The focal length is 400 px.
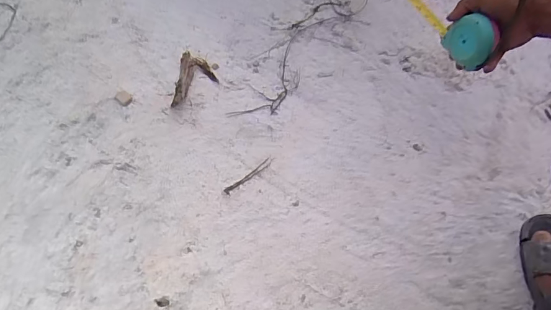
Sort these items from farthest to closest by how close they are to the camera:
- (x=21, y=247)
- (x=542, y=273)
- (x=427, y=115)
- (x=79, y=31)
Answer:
(x=79, y=31) > (x=427, y=115) > (x=21, y=247) > (x=542, y=273)

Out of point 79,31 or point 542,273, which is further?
point 79,31

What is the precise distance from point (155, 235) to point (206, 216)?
0.09 metres

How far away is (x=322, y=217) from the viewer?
2.247 ft

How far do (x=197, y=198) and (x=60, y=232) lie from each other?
23.5 centimetres

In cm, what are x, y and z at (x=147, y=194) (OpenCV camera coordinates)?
(-22.5, 7.1, 71.3)

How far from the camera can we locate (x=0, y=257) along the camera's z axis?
2.192 ft

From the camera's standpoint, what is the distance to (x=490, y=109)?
78.2 cm

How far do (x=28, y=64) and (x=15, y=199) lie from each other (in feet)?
1.06

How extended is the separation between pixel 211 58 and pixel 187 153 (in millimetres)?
230

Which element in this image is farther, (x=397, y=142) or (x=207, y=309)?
(x=397, y=142)

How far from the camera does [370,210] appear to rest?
68.8 cm

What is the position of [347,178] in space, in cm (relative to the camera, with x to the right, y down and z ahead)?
(12.8, 4.3, 72.1)

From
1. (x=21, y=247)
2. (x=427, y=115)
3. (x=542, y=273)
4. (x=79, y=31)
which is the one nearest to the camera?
(x=542, y=273)

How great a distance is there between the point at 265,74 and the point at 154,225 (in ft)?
1.22

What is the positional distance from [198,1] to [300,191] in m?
0.53

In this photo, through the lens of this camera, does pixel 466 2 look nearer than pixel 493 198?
Yes

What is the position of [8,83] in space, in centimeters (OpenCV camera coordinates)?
(-56.2, -15.1, 85.2)

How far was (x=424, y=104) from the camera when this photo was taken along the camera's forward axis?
79.0 centimetres

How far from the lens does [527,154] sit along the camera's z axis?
0.73m

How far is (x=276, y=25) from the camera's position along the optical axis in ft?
2.97

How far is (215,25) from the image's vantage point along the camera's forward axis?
0.90 meters

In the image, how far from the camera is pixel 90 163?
0.75 metres
